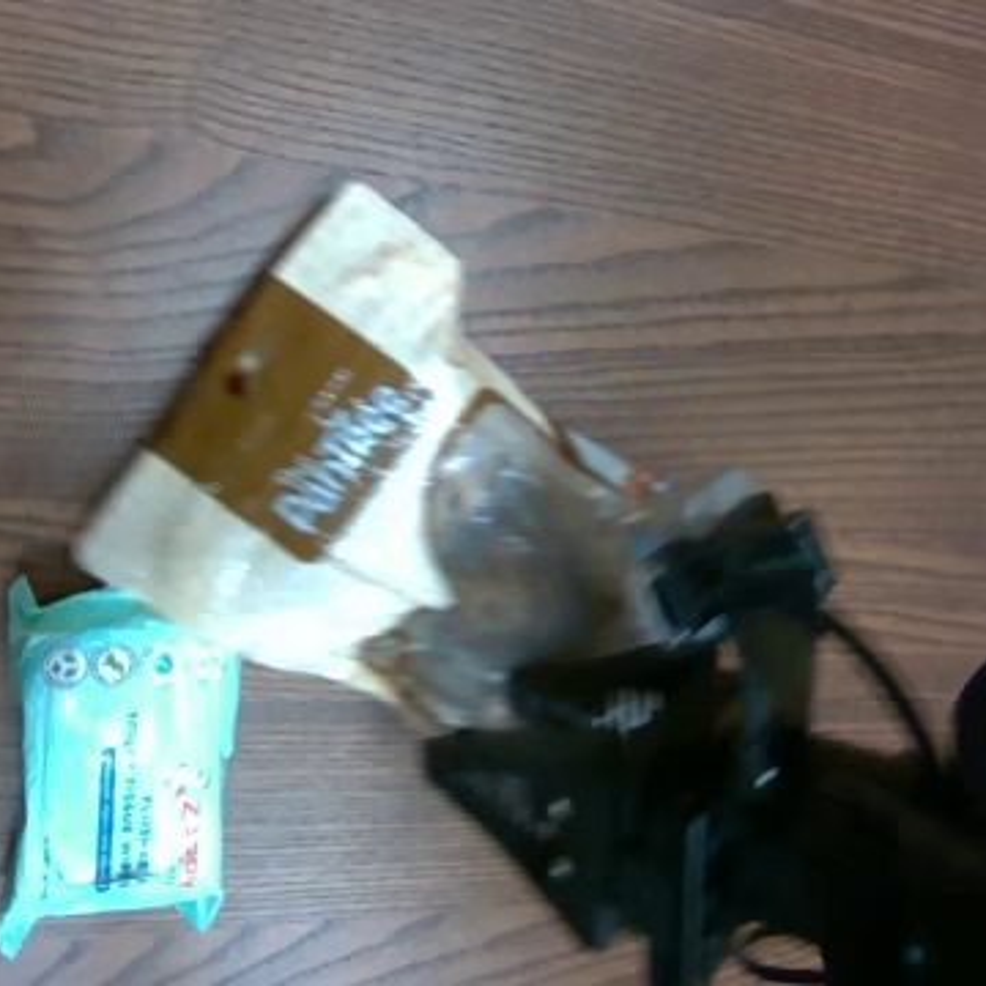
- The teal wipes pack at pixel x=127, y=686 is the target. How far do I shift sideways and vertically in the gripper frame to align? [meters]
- left 0.081 meters, down 0.112 meters
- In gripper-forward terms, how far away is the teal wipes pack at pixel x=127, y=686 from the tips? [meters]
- 0.163 meters
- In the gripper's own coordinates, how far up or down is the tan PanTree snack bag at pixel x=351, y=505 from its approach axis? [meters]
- down 0.065 meters
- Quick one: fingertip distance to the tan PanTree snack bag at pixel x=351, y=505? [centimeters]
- 21.2 centimeters
